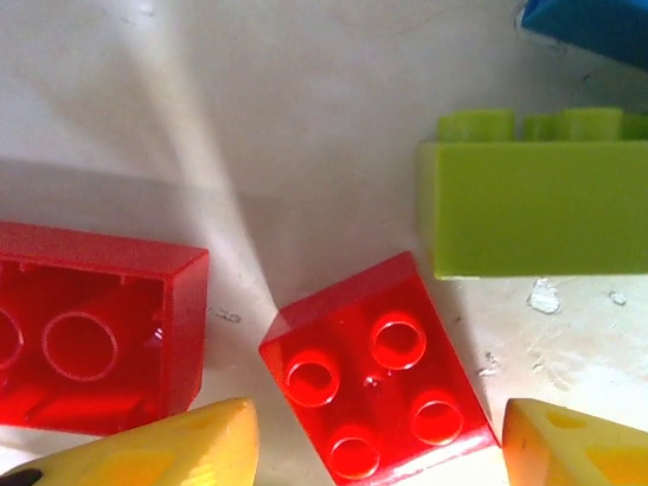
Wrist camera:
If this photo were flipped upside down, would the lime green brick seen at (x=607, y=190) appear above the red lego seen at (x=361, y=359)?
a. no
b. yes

a. no

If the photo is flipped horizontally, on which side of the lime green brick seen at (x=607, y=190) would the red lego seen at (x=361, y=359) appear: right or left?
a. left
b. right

b. right

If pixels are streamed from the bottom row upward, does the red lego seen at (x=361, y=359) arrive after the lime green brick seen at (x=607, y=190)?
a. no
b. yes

a. no

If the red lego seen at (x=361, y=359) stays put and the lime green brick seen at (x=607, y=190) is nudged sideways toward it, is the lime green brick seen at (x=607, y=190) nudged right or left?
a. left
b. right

a. left

